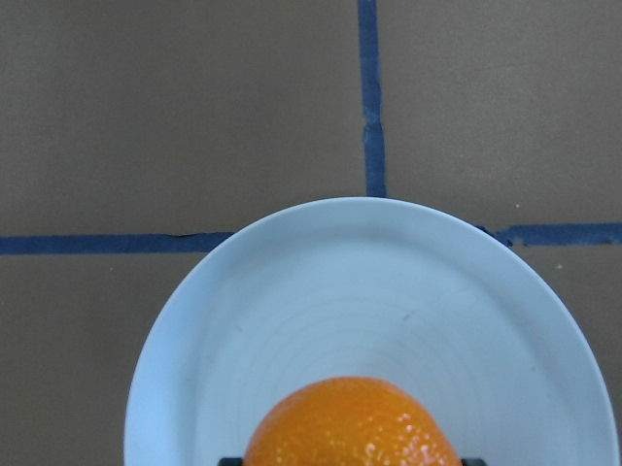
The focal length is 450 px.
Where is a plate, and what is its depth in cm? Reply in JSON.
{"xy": [392, 290], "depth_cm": 19.8}
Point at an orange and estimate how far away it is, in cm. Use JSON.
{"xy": [342, 421], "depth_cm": 15.4}
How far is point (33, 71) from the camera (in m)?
0.26
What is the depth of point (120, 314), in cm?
21.7
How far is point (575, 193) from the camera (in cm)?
20.1
